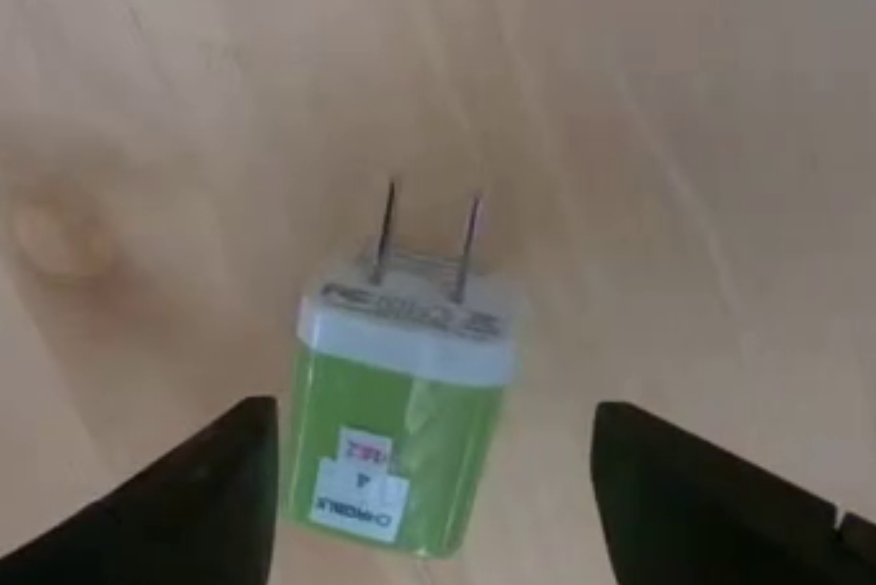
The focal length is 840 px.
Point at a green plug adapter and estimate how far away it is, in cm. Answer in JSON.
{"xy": [403, 421], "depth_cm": 11.6}
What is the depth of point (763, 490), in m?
0.08
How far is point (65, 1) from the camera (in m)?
0.14
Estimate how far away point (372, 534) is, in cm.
12.4
